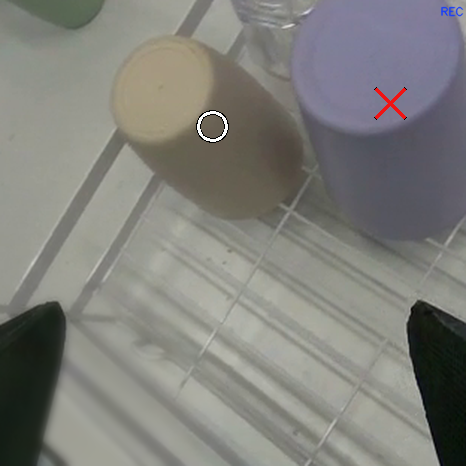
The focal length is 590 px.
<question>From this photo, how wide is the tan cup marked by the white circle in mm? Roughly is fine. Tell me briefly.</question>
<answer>Looks like 65 mm.</answer>
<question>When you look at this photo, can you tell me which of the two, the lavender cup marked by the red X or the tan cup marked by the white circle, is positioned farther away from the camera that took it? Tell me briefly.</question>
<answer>The tan cup is further.</answer>
